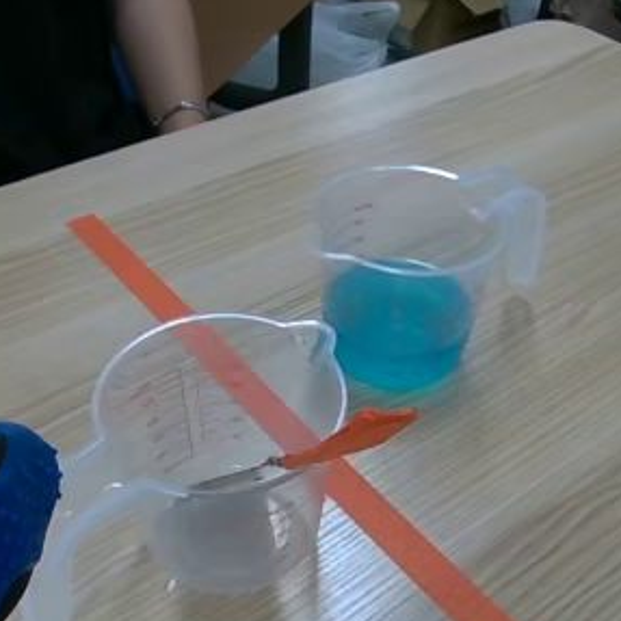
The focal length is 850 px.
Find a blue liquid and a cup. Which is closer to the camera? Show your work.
Blue liquid: pixel (403, 325), depth ≈ 40.8 cm
Cup: pixel (414, 234), depth ≈ 45.7 cm
Depths: 40.8 < 45.7
Closer: blue liquid
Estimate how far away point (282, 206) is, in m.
0.56
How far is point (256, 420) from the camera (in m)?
0.38
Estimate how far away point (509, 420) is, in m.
0.44
